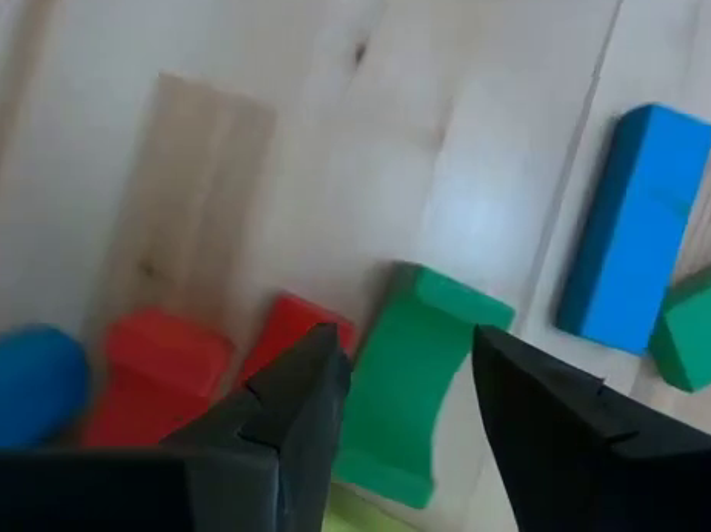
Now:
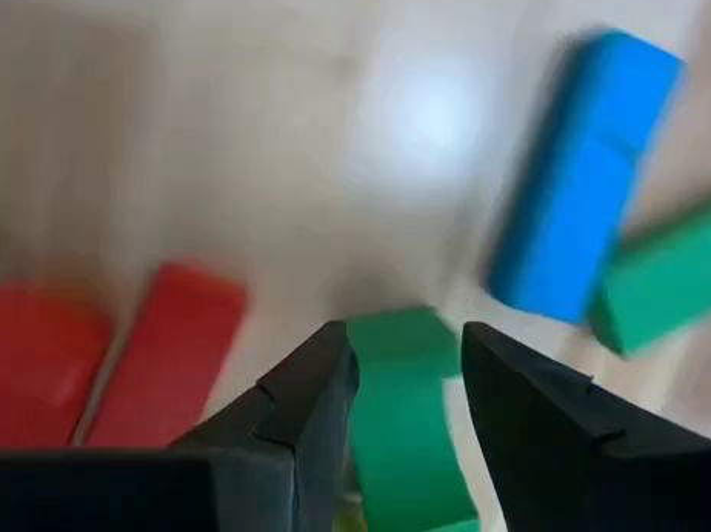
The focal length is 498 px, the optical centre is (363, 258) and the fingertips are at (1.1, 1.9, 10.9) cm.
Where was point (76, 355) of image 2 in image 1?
[209, 363]
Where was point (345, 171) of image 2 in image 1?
[427, 226]
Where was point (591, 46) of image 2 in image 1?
[633, 119]
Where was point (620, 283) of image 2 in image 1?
[677, 316]
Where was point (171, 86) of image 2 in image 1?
[294, 154]
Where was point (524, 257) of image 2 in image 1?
[588, 293]
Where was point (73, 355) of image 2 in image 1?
[208, 362]
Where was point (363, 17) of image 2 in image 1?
[447, 102]
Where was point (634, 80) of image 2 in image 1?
[672, 143]
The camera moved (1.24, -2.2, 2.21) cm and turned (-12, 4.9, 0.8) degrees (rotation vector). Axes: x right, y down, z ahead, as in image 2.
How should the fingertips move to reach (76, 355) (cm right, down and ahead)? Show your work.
Match in image 1: (209, 363)
Lens distortion: small
Corrected for the turn = (209, 363) rotated by (12, -4.9, -0.8) degrees = (166, 261)
Shift in y = 261 - 355 = -94 px
Pixels from centre = 261 - 258 = 3 px
Depth = (focal length * move down - pixels from centre * move ahead) / shift = (498 * (-2.2) - 3 * 2.21) / (-94) = (-1095.6 - 6.63) / (-94) = -1102.23 / (-94) = 11.7 cm
Right of the camera = (x - centre x) * depth / focal length = (76 - 363) * 11.7 / 498 = -6.7 cm
Down from the camera = (y - centre y) * depth / focal length = (355 - 258) * 11.7 / 498 = 2.3 cm
From the fingertips = (right, down, depth) - fingertips = (-6.7, 2.3, 11.7) - (1.1, 1.9, 10.9) = (-7.8, 0.4, 0.8) cm
Between the fingers? no
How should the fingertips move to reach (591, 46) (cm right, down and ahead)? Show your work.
Match in image 1: (633, 119)
Lens distortion: small
Corrected for the turn = (633, 119) rotated by (12, -4.9, -0.8) degrees = (597, 3)
Shift in y = 3 - 46 = -43 px
Pixels from centre = 3 - 258 = -255 px
Depth = (focal length * move down - pixels from centre * move ahead) / shift = (498 * (-2.2) - (-255) * 2.21) / (-43) = (-1095.6 - (-563.55)) / (-43) = -532.05 / (-43) = 12.4 cm
Right of the camera = (x - centre x) * depth / focal length = (591 - 363) * 12.4 / 498 = 5.7 cm
Down from the camera = (y - centre y) * depth / focal length = (46 - 258) * 12.4 / 498 = -5.3 cm
From the fingertips = (right, down, depth) - fingertips = (5.7, -5.3, 12.4) - (1.1, 1.9, 10.9) = (4.6, -7.2, 1.5) cm
Between the fingers? no
